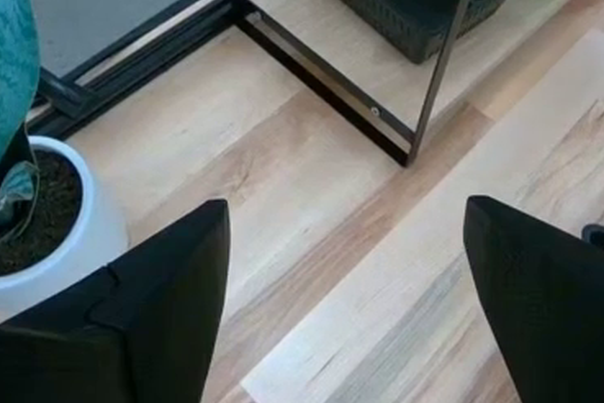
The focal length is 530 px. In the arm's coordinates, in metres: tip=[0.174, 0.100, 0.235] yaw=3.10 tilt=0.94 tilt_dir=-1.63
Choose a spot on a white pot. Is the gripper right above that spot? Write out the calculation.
White pot: pixel (94, 244)
Going straight down, the gripper lands at: (307, 393)
Gap right in the picture ≈ -0.129 m
Gap up in the picture ≈ 0.074 m
Picture right, in the arm's axes = (cos(yaw), sin(yaw)) = (cos(3.10), sin(3.10)) = (-0.999, 0.042)
Picture up, in the arm's axes = (-sin(yaw), cos(yaw)) = (-0.042, -0.999)
Move = gap right · picture right + gap up · picture up = -0.129 · (-0.999, 0.042) + 0.074 · (-0.042, -0.999) = (0.126, -0.079) m
New position = tip + move = (0.174, 0.100) + (0.126, -0.079) = (0.300, 0.021) m
Length of the move = √(0.126² + (-0.079)²) = 0.149 m
Lined up (within 0.02 m)? 0.149 ≥ 0.02, so no
